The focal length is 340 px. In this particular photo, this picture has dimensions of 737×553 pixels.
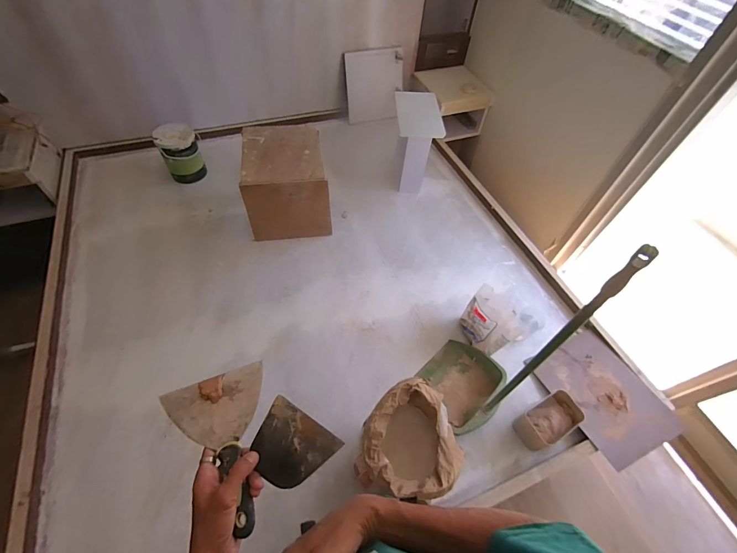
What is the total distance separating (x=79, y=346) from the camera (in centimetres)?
114.7

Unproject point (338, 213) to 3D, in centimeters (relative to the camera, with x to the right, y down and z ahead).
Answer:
(-14.3, -29.3, 160.6)

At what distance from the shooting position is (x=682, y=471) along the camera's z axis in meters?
1.392

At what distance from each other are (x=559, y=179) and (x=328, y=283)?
131.6 cm

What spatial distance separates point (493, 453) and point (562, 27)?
5.985 ft

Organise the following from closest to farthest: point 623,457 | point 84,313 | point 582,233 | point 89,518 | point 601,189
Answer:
point 89,518 → point 623,457 → point 84,313 → point 601,189 → point 582,233

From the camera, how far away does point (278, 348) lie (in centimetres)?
120.7

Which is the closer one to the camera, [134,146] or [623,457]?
[623,457]

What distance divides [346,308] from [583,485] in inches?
45.87

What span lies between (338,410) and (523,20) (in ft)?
6.625

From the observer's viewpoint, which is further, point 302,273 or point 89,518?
point 302,273

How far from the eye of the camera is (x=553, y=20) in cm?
159.9

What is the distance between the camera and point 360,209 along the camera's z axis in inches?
64.82

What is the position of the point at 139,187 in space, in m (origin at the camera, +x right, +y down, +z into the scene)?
(-1.093, -0.422, 1.636)

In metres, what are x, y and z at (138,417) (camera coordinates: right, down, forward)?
(-0.688, 0.421, 1.027)

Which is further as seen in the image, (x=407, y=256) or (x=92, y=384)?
(x=407, y=256)

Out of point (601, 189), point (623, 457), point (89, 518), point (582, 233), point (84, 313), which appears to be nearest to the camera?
point (89, 518)

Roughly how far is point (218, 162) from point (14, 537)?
1664 mm

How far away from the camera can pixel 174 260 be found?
1.391 meters

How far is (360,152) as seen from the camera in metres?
1.914

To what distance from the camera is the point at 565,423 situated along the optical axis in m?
1.048

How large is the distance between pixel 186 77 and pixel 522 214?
1.984 m

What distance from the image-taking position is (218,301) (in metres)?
1.302
